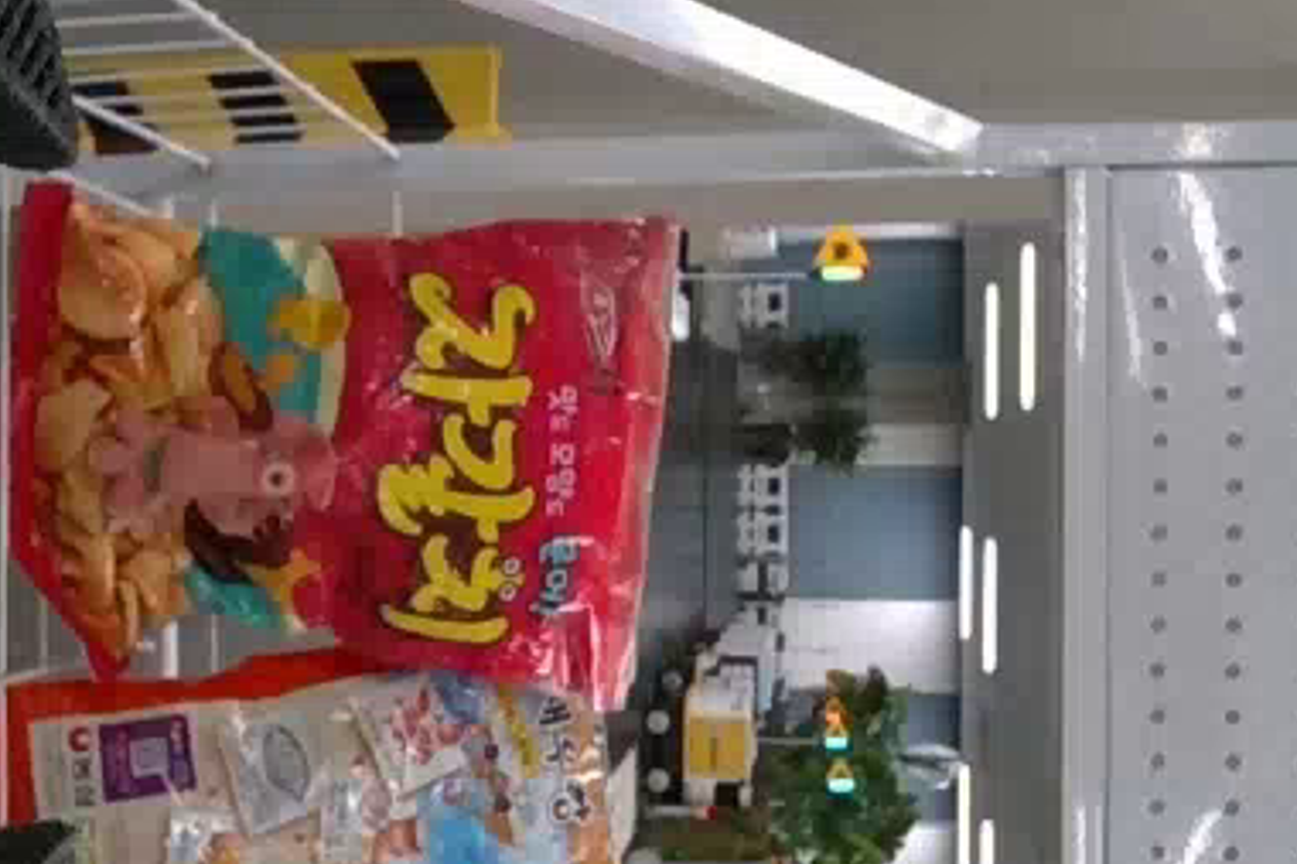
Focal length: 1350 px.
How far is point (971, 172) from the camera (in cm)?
47.8
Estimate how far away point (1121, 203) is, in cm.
46.7
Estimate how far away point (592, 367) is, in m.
0.456
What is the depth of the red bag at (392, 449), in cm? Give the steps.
Physical size ≈ 21.0 cm
Endpoints: (15, 426), (652, 465)
Size in the image = √((652 - 15)² + (465 - 426)²) = 638 px
Depth = focal length · physical size / size in the image = 1350 · 21.0 / 638 = 44.4 cm
